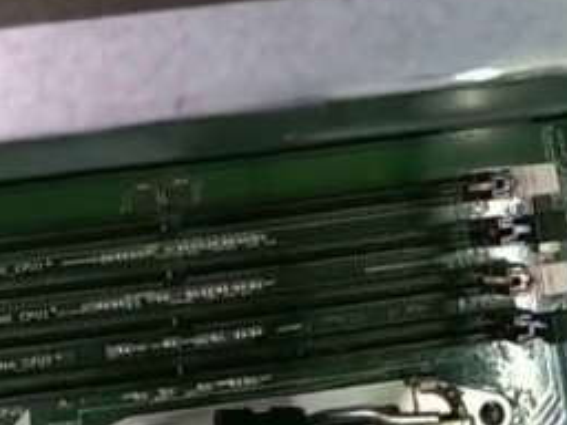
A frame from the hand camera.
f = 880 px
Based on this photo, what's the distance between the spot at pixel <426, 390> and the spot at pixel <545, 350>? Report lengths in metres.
Roughly 0.03 m in a straight line.

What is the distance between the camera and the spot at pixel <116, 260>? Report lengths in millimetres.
Roughly 196 mm.

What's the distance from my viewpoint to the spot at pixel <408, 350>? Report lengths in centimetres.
The depth is 20 cm.

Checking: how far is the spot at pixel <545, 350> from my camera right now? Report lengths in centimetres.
It's about 21 cm away.

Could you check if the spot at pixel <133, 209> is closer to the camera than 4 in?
no

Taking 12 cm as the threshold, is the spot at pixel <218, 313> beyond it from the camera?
yes

